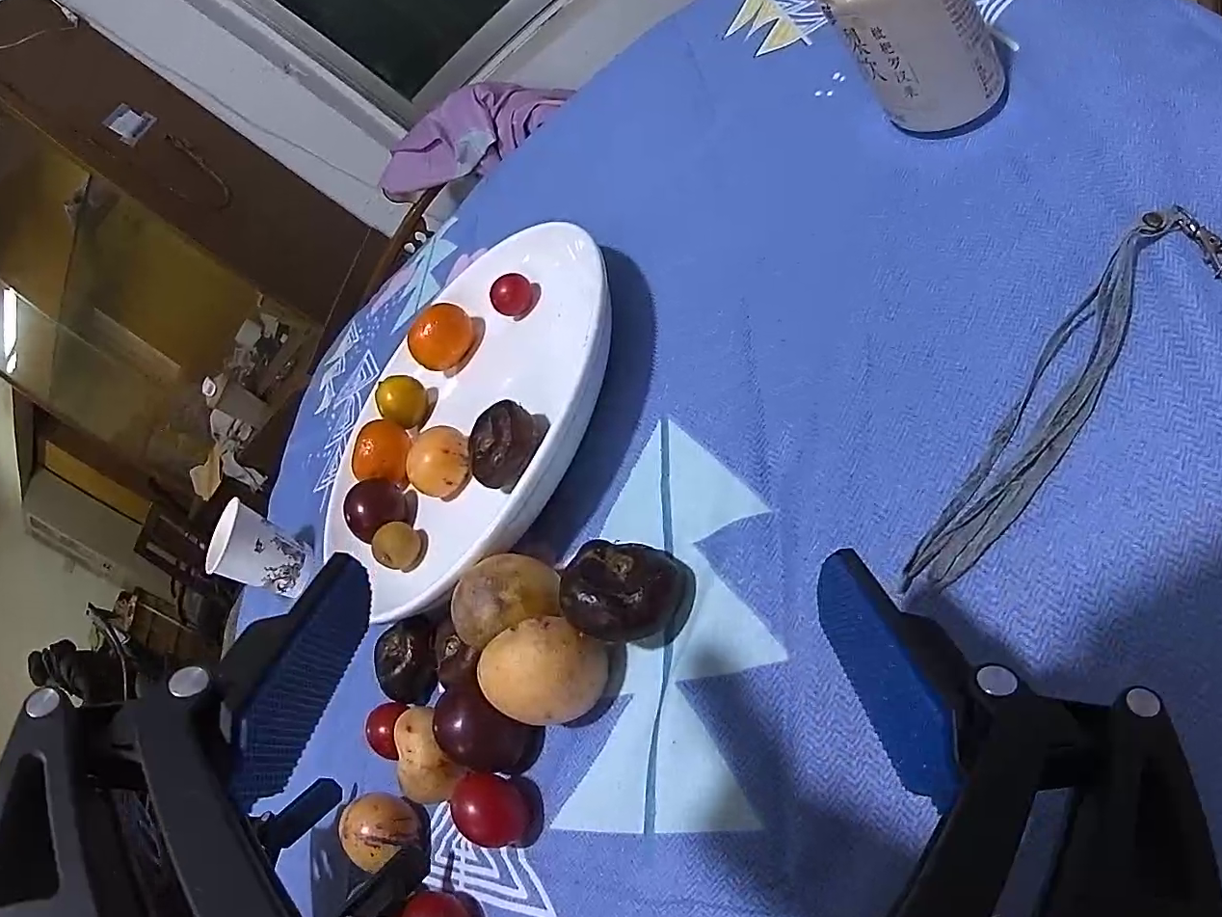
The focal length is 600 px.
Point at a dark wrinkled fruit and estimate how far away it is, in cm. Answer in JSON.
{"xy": [622, 591], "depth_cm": 18.5}
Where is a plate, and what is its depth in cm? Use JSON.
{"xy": [546, 361], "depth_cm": 32.8}
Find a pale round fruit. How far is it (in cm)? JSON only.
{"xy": [542, 674], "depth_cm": 17.8}
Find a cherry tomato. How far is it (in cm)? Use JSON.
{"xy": [488, 809], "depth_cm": 17.4}
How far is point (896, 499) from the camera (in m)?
0.160
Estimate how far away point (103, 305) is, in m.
1.287
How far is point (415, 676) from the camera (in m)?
0.261
